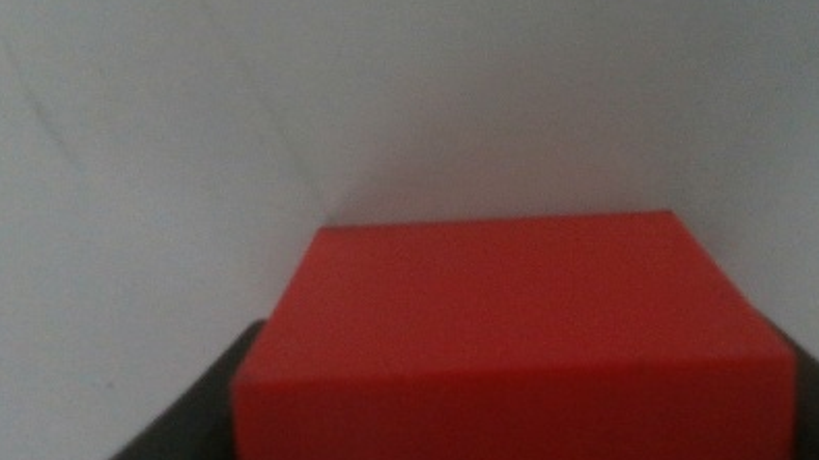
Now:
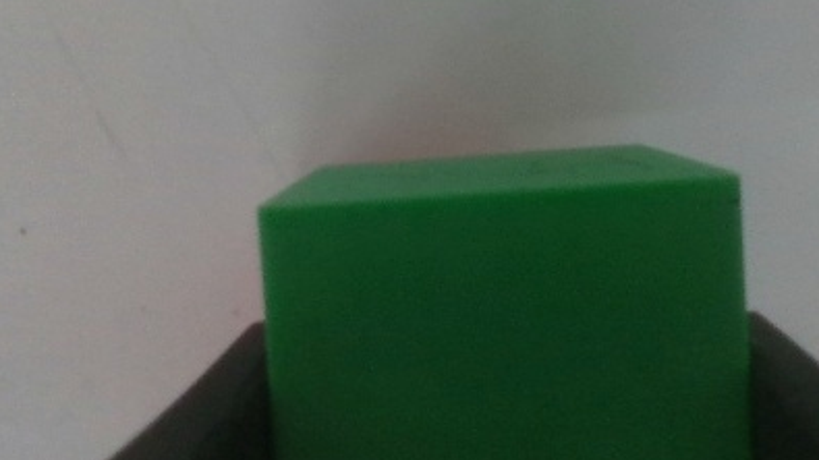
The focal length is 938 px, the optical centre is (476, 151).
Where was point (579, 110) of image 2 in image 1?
[780, 90]
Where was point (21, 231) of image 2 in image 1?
out of view
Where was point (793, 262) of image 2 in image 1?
out of view
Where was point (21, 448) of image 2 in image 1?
out of view
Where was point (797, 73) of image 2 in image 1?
out of view
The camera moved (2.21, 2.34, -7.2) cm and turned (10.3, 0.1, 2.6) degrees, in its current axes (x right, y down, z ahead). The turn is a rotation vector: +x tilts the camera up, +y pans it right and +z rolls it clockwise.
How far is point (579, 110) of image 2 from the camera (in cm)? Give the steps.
Same point in image 1: (780, 90)
Lens distortion: small
Without the rotation = (780, 90) rotated by (-10.3, -0.1, -2.6) degrees = (780, 245)
Parallax in x = 780 − 579 = 201 px
Pixels from centre = 780 − 476 = 304 px
Depth = (focal length × move right − pixels from centre × move ahead) / parallax = (938 × 2.21 − 304 × (-7.2)) / 201 = (2072.98 − (-2188.8)) / 201 = 4261.78 / 201 = 21.2 cm
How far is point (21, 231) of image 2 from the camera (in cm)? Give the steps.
Same point in image 1: out of view, so can't triangulate
Estimated depth ≈ 19.6 cm
